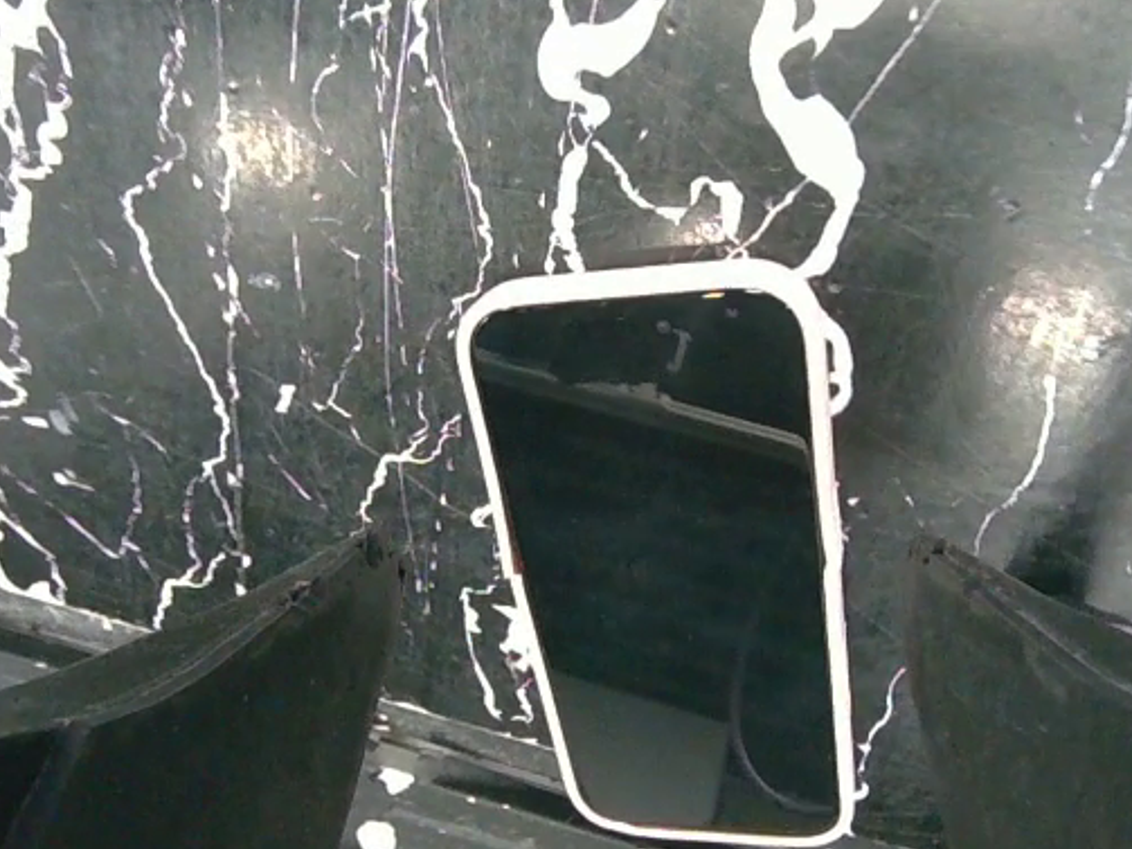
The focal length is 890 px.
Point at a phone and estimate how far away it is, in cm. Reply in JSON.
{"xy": [649, 408], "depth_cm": 18.2}
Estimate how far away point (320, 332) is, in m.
0.202
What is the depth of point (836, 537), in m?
0.188
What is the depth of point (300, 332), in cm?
20.3
